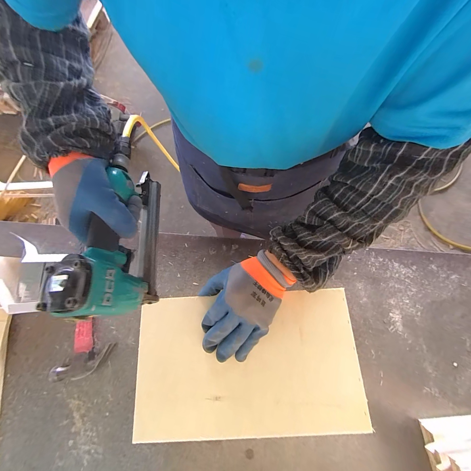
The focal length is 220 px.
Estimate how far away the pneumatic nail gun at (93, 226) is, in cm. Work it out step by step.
Edges: (94, 157), (94, 316)
Actual span ≈ 22.0 cm
Span in pixels = 316 - 157 = 159 px
Distance = focal length × actual span / span in pixels = 220 × 22.0 / 159 = 30.4 cm
